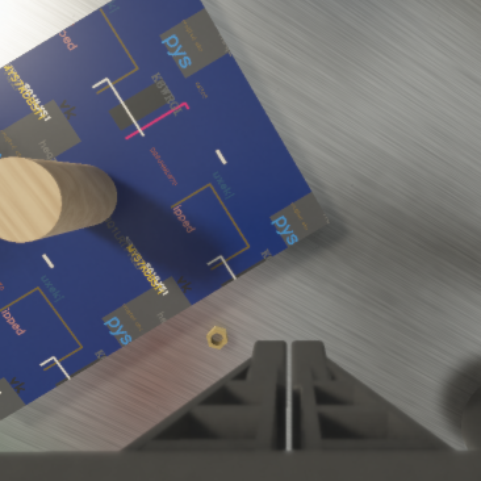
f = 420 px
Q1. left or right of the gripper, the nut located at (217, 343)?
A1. Left for the nut located at (217, 343).

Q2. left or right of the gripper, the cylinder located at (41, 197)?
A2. Left for the cylinder located at (41, 197).

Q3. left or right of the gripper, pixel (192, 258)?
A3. Left for pixel (192, 258).

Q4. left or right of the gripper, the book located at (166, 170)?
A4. Left for the book located at (166, 170).

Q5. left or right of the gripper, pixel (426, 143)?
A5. Right for pixel (426, 143).

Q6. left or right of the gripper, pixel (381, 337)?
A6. Right for pixel (381, 337).

